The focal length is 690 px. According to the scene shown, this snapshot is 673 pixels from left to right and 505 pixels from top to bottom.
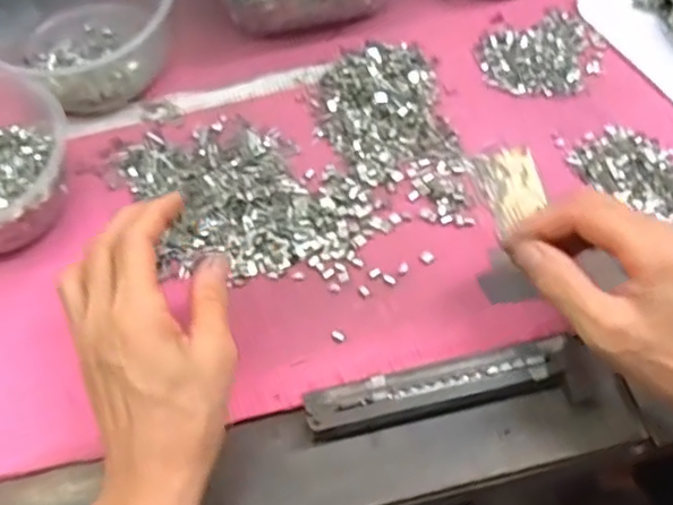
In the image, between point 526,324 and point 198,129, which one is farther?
point 198,129

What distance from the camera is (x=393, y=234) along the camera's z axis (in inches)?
16.83

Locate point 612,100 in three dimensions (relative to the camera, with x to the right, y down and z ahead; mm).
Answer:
(190, -105, 475)

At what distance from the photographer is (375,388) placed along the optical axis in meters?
0.36

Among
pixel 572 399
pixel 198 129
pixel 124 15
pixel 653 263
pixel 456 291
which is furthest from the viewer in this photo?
pixel 124 15

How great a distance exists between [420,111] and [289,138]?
3.61 inches

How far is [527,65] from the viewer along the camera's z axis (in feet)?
1.59

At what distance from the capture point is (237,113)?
475mm

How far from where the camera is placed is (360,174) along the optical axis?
44.4 centimetres

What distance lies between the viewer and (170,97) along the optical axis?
0.48 meters

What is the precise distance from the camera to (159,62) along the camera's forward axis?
1.586 feet

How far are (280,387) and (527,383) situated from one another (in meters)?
0.14

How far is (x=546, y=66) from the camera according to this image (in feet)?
1.59

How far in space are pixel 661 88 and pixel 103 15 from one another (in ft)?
1.35

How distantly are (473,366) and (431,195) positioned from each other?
0.12m

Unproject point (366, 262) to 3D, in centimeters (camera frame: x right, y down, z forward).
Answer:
(1.8, 0.6, 41.9)

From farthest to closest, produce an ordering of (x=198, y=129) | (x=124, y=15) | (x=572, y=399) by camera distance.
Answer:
(x=124, y=15) → (x=198, y=129) → (x=572, y=399)

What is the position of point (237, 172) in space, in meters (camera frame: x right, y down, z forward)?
(-0.065, -0.052, 0.449)

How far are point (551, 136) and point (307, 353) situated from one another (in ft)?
0.72

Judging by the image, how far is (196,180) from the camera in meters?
0.45

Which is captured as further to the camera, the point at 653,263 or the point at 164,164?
the point at 164,164

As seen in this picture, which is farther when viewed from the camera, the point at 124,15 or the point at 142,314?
the point at 124,15

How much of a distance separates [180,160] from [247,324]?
0.410ft
